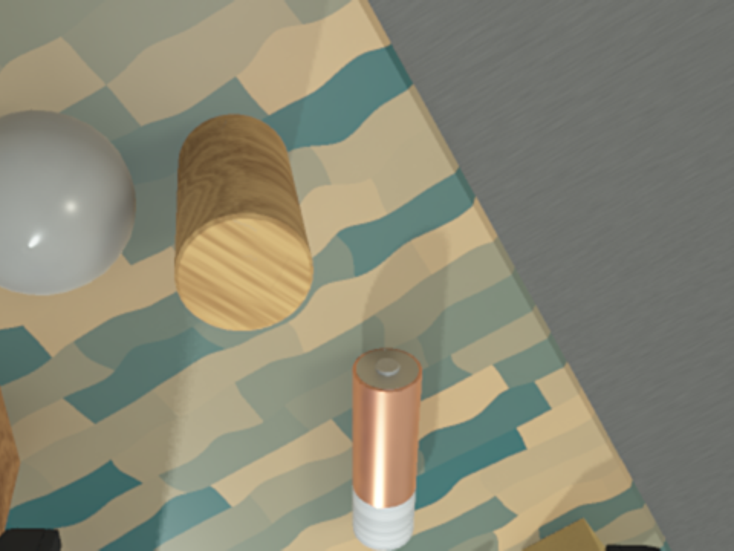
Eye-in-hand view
Which is closer: the battery at (x=386, y=446), the cylinder at (x=239, y=227)? Answer in JSON.
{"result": "cylinder"}

What depth would a depth sensor at the camera report for the ball at (x=38, y=202) in cm? Answer in JSON.
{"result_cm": 17.2}

In terms of distance from the camera, by what margin does the point at (x=705, y=516) exceed the point at (x=531, y=489) in cm? Answer in JSON.
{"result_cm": 111.4}

am i right that the point at (x=546, y=429) is further from camera than the point at (x=620, y=420)
Answer in JSON.
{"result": false}

Taking 10 cm as the threshold, is the point at (x=239, y=363) beyond it from the camera? Answer in JSON.
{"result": true}

